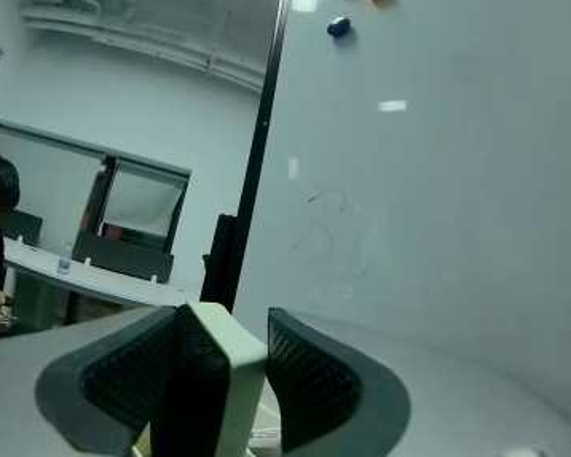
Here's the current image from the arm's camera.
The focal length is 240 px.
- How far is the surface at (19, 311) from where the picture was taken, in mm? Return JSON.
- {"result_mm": 1042}
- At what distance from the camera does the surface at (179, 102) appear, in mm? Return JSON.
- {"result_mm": 1875}
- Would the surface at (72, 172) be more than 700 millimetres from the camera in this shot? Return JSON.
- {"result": true}
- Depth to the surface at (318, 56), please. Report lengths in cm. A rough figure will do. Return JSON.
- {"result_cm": 25}
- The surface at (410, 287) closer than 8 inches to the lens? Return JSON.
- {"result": true}
